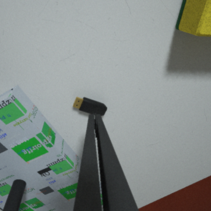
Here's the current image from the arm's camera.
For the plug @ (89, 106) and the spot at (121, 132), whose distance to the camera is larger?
spot at (121, 132)
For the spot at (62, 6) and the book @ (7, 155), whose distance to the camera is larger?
book @ (7, 155)
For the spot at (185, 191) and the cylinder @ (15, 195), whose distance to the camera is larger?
spot at (185, 191)
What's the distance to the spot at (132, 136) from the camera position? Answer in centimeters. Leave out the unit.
26.4
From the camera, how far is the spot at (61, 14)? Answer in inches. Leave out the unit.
6.6
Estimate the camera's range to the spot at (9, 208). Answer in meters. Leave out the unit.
0.207
